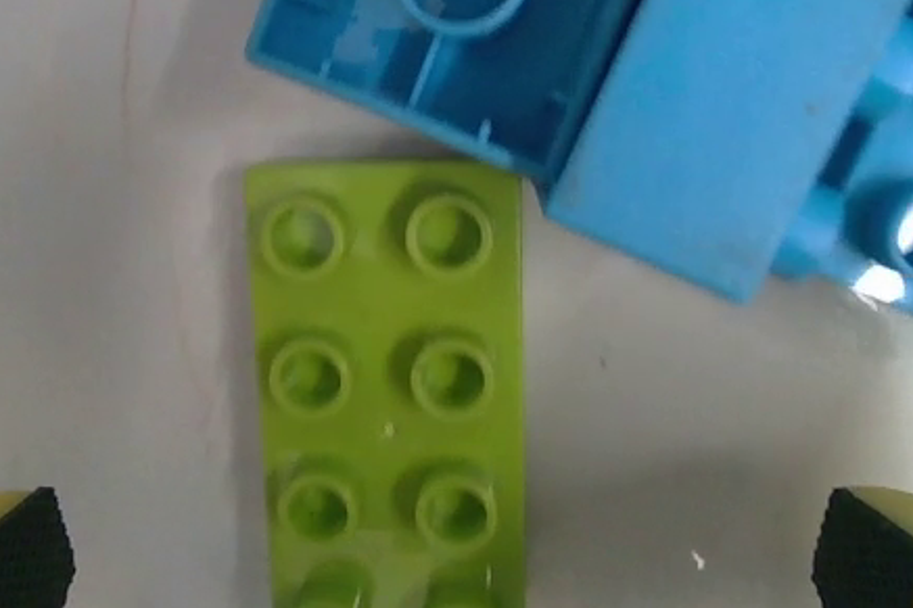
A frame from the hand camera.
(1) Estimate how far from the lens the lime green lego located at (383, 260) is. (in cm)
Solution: About 9 centimeters
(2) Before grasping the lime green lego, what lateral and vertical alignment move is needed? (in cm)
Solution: Left: 1 centimeter / up: 3 centimeters
